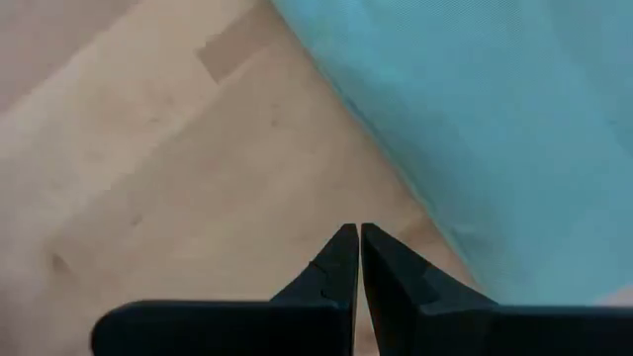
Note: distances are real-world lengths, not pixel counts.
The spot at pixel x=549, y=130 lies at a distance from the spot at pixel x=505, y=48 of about 32 mm.
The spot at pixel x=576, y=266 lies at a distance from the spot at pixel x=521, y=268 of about 19 mm.
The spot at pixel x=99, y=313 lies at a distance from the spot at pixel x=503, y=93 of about 188 mm.
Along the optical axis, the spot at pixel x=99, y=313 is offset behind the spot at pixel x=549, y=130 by 29 mm.
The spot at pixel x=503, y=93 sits 112 mm from the camera.
